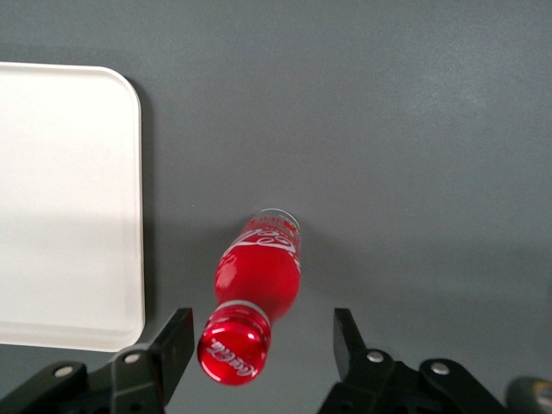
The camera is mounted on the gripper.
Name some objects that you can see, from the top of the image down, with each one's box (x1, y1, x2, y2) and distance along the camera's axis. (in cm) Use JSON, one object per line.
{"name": "white plastic tray", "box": [0, 62, 144, 351], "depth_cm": 32.2}
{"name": "red coca-cola bottle", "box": [198, 209, 300, 386], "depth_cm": 17.4}

